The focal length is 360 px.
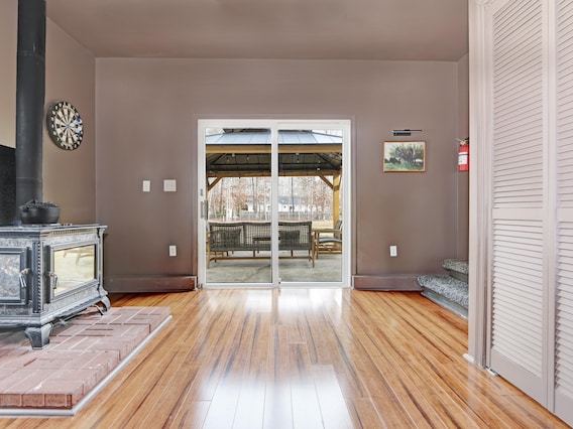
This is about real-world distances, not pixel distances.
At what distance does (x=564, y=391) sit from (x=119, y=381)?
2.20 meters

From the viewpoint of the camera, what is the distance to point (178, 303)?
366cm

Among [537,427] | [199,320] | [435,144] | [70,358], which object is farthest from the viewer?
[435,144]

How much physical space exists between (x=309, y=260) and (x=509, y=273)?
284cm

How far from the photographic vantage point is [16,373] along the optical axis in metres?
1.85

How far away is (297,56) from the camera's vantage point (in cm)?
420

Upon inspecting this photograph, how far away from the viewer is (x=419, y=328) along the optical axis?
2953 mm

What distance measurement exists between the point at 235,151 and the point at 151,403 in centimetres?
318

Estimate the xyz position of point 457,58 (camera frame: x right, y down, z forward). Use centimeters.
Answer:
(202, -184, 432)

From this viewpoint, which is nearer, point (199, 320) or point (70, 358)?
point (70, 358)

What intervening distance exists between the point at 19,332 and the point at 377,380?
242 cm

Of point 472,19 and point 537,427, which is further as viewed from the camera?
point 472,19

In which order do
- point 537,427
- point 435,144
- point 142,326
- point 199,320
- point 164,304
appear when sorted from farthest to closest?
1. point 435,144
2. point 164,304
3. point 199,320
4. point 142,326
5. point 537,427

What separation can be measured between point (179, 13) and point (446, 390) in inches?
139

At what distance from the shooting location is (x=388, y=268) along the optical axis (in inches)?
174

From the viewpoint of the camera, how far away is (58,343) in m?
2.26

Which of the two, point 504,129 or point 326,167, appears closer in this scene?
point 504,129

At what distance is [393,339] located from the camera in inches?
106

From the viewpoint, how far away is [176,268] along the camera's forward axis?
4.27 meters

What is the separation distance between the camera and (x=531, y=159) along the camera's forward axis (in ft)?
6.22

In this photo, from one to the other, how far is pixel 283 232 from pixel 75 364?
2.86m

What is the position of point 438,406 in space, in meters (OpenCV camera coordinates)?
(0.73, 0.93, 1.77)

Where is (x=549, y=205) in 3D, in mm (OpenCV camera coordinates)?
(1261, -41, 1771)
